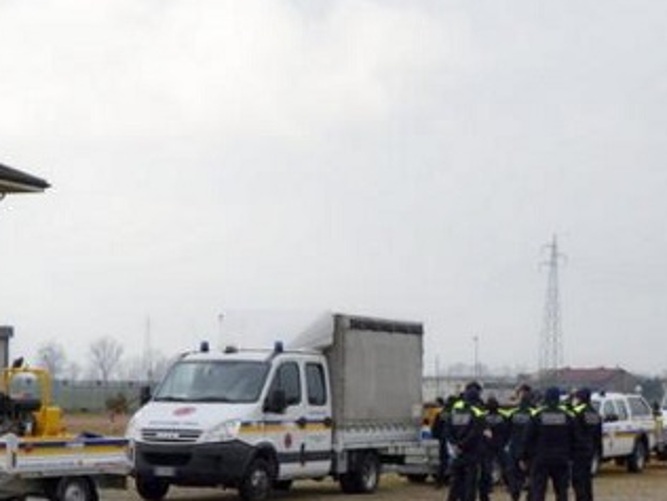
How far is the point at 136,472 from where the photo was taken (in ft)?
72.7

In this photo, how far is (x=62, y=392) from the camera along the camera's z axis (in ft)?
237

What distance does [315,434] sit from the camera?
24.0 meters

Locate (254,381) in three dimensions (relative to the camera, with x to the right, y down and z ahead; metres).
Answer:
(-1.18, 1.95, 22.91)

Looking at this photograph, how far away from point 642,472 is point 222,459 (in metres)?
15.4

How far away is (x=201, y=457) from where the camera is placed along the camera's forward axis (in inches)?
858

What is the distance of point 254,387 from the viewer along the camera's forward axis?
2284 centimetres

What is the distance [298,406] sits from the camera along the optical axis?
77.3 ft

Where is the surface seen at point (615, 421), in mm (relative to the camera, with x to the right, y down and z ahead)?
(6136, 3724, 33408)

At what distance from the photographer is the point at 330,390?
2444 cm

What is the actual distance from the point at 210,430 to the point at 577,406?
5.59m

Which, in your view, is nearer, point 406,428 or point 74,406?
point 406,428

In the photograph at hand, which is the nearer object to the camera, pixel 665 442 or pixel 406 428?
pixel 406 428

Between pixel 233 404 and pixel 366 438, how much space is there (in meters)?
3.49

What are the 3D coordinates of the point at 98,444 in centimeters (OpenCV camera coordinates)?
(-302, 249, 1971)

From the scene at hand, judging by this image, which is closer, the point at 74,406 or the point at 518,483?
the point at 518,483

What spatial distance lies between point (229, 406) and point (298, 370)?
154 cm

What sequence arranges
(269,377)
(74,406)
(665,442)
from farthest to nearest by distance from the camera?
(74,406)
(665,442)
(269,377)

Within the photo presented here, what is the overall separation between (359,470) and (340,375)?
1883mm

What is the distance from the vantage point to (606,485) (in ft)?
95.0

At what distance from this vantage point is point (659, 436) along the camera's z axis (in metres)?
36.6

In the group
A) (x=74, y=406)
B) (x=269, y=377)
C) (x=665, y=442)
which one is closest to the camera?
(x=269, y=377)

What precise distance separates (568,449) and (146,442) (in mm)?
6694
